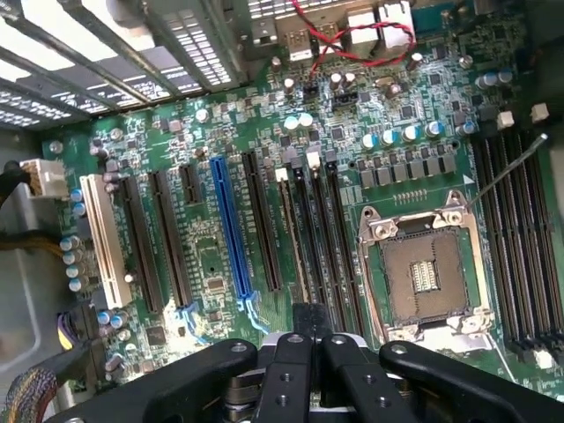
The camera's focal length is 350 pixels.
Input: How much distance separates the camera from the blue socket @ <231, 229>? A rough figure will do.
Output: about 22 cm
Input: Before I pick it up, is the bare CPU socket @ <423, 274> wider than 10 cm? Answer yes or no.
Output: no
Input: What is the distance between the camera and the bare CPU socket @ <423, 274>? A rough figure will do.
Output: about 22 cm
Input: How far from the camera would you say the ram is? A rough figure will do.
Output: about 22 cm
